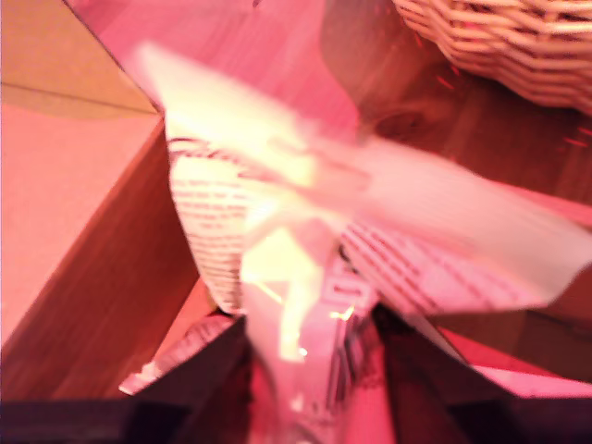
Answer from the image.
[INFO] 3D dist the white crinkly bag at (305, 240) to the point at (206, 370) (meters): 0.035
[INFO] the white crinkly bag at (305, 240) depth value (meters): 0.092
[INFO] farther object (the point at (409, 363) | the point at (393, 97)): point at (393, 97)
